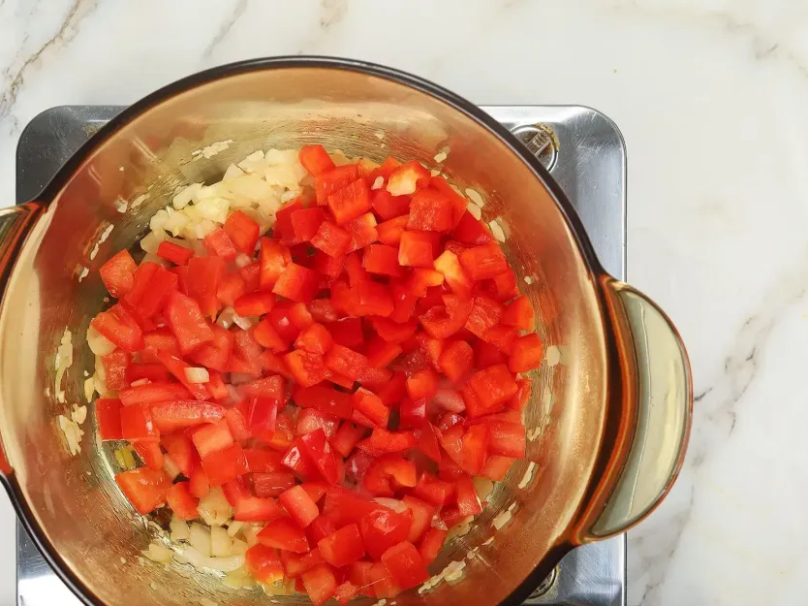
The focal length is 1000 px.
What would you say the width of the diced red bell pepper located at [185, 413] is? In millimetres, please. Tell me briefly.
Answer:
Measured across, the diced red bell pepper located at [185, 413] comes to 12 millimetres.
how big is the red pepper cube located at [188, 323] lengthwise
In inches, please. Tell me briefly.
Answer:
End to end, the red pepper cube located at [188, 323] spans about 1.0 inches.
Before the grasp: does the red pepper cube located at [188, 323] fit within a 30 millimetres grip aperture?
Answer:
yep
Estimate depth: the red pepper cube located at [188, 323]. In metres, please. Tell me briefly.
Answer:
The distance from the camera to the red pepper cube located at [188, 323] is 0.431 metres.
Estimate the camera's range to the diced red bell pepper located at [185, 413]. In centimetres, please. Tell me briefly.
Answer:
The camera is separated from the diced red bell pepper located at [185, 413] by 43.0 centimetres.
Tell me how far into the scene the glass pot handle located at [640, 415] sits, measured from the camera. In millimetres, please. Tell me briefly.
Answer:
The glass pot handle located at [640, 415] has a depth from the camera of 380 millimetres.
